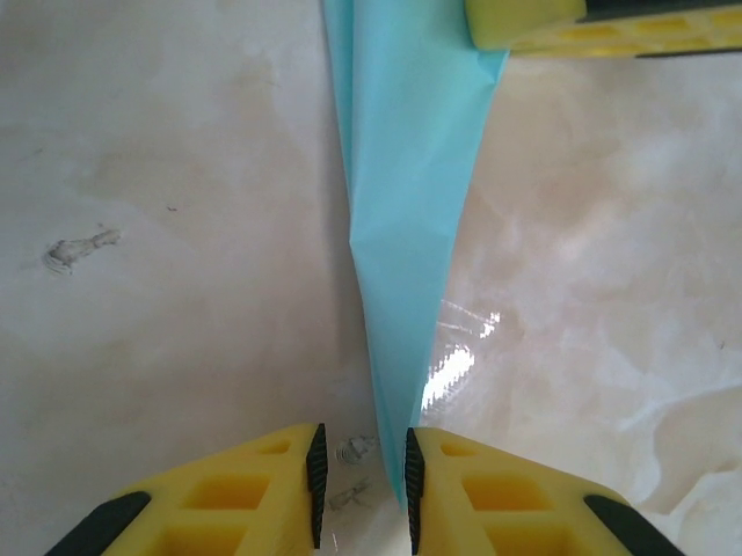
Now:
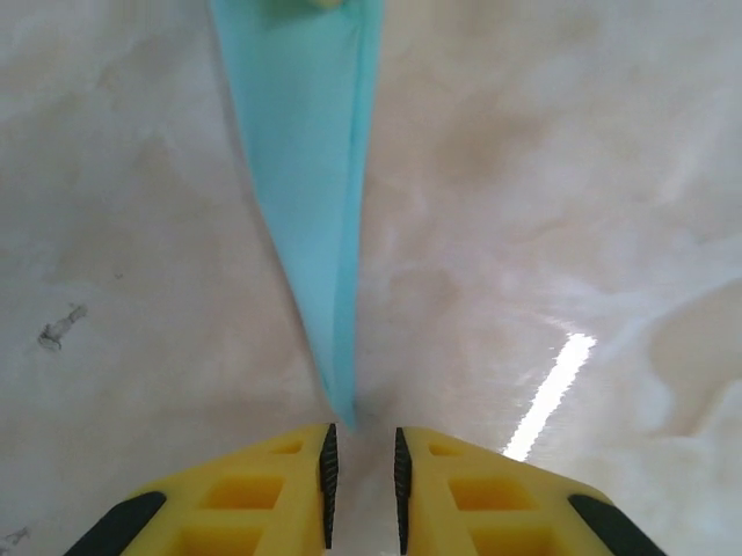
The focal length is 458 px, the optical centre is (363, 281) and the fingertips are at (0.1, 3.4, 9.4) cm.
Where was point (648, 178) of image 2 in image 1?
[699, 277]
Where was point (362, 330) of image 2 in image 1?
[432, 349]
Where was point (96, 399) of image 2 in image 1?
[102, 348]
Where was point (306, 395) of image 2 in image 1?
[352, 403]
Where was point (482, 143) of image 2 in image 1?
[582, 197]
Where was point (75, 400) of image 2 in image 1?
[74, 342]
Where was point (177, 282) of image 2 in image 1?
[241, 237]
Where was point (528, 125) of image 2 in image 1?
[623, 194]
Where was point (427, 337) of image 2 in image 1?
[484, 372]
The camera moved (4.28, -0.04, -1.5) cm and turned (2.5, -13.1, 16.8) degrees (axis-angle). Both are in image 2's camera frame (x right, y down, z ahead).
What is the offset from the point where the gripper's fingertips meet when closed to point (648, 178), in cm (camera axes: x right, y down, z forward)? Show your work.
Same point in image 1: (699, 277)
Lens distortion: small
Without the rotation = (699, 277) rotated by (-2.5, 13.1, -16.8) degrees = (875, 161)
Parallax in x = 875 − 648 = 227 px
Pixels from centre = 875 − 363 = 512 px
Depth = (focal length × move right − pixels from centre × move ahead) ÷ parallax = (458 × 4.28 − 512 × (-1.5)) ÷ 227 = (1960.24 − (-768)) ÷ 227 = 2728.24 ÷ 227 = 12.0 cm
Right of the camera = (x − centre x) × depth ÷ focal length = (648 − 363) × 12.0 ÷ 458 = 7.5 cm
Down from the camera = (y − centre y) × depth ÷ focal length = (178 − 281) × 12.0 ÷ 458 = -2.7 cm
From the fingertips = (right, down, depth) − fingertips = (7.5, -2.7, 12.0) − (0.1, 3.4, 9.4) = (7.4, -6.1, 2.6) cm
Would closing now pinch that exact spot? no
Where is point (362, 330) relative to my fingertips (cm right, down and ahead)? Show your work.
Same point in image 1: (432, 349)
Lens distortion: small
Without the rotation = (432, 349) rotated by (-2.5, 13.1, -16.8) degrees = (566, 334)
Parallax in x = 566 − 362 = 204 px
Pixels from centre = 566 − 363 = 203 px
Depth = (focal length × move right − pixels from centre × move ahead) ÷ parallax = (458 × 4.28 − 203 × (-1.5)) ÷ 204 = (1960.24 − (-304.5)) ÷ 204 = 2264.74 ÷ 204 = 11.1 cm
Right of the camera = (x − centre x) × depth ÷ focal length = (362 − 363) × 11.1 ÷ 458 = 0.0 cm
Down from the camera = (y − centre y) × depth ÷ focal length = (330 − 281) × 11.1 ÷ 458 = 1.2 cm
From the fingertips = (right, down, depth) − fingertips = (0.0, 1.2, 11.1) − (0.1, 3.4, 9.4) = (-0.1, -2.2, 1.7) cm
Would closing now pinch that exact spot? no
